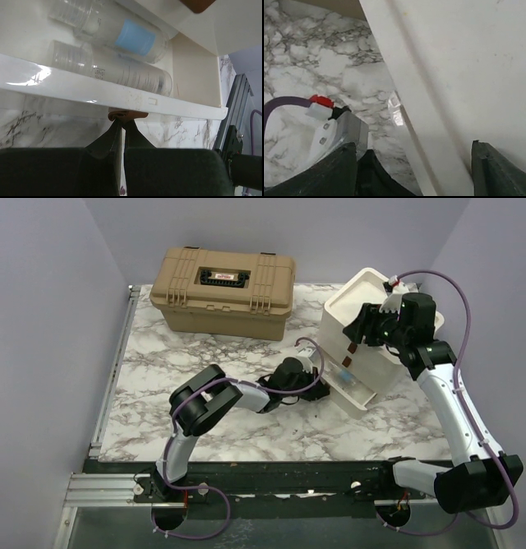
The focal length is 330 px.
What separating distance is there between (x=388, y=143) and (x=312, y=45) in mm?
206

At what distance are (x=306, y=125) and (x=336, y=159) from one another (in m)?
0.396

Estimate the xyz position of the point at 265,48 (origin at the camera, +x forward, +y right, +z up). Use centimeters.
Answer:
(57.2, -21.4, 8.2)

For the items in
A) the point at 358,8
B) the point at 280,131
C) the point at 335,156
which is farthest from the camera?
the point at 280,131

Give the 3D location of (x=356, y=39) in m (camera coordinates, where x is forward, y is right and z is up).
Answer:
(0.496, -0.056, 0.085)

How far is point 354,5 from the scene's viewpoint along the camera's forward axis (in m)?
0.404

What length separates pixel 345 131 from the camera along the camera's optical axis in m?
0.258

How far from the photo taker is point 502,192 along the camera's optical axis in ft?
0.287

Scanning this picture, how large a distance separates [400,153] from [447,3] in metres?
0.289

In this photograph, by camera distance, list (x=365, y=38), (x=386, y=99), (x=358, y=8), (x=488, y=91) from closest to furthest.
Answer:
(x=488, y=91) → (x=358, y=8) → (x=386, y=99) → (x=365, y=38)

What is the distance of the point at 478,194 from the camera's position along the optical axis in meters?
0.124

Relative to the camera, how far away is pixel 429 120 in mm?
151

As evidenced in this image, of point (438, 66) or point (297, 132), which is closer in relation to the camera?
point (438, 66)

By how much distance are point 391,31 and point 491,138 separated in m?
0.072

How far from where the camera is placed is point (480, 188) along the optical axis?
0.117 metres

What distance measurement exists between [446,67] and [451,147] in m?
0.039

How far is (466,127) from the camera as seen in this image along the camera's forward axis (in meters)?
0.148

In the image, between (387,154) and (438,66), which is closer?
(438,66)

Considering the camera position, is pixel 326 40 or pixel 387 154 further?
pixel 326 40

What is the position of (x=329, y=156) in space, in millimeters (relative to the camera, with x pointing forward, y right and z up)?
(129, -25, -22)

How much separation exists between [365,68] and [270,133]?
18.7 cm

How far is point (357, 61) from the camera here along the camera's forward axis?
0.488m

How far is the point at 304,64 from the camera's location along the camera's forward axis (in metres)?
0.529
